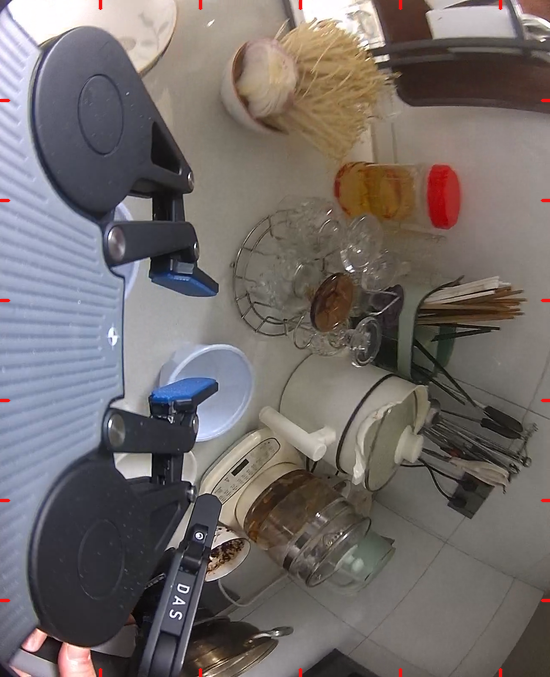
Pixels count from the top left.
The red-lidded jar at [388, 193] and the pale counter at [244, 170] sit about twenty centimetres from each other.
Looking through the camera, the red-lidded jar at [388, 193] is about thirty-nine centimetres away.
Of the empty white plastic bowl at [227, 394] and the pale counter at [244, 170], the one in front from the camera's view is the pale counter.
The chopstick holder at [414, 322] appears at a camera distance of forty-three centimetres.
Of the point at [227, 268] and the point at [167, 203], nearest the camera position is the point at [167, 203].
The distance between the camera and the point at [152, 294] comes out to thirty centimetres.
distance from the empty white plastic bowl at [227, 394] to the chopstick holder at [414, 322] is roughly twenty-eight centimetres
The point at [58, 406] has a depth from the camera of four centimetres.
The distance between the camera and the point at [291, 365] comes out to forty-nine centimetres.
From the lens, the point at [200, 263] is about thirty-three centimetres away.
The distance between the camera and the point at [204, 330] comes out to thirty-six centimetres.
